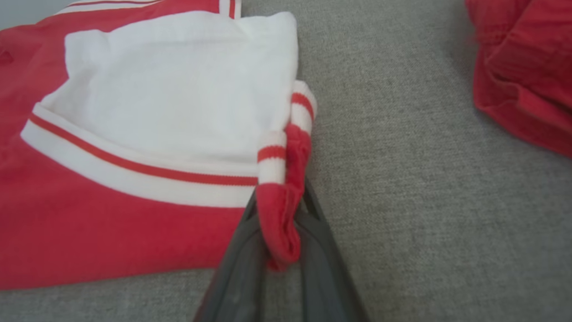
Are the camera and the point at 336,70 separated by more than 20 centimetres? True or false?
false
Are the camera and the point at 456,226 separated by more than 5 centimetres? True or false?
true
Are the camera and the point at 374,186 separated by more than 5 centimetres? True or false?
true
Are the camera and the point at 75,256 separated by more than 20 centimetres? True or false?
false
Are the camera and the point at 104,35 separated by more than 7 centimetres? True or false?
true
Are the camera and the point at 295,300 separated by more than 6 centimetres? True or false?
true
